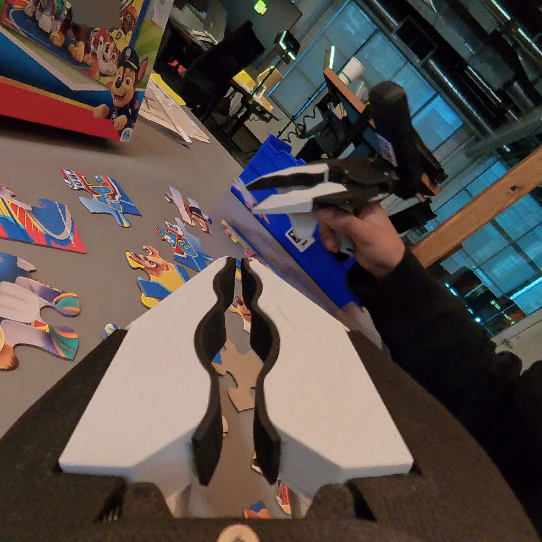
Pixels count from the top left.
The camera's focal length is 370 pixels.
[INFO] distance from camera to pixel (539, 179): 267 centimeters.
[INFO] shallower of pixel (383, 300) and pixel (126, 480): Pixel (126, 480).
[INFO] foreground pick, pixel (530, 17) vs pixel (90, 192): Pixel (90, 192).
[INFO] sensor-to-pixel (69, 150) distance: 30 centimeters.
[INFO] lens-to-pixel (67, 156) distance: 29 centimeters.
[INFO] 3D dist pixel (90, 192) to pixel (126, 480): 26 centimeters.
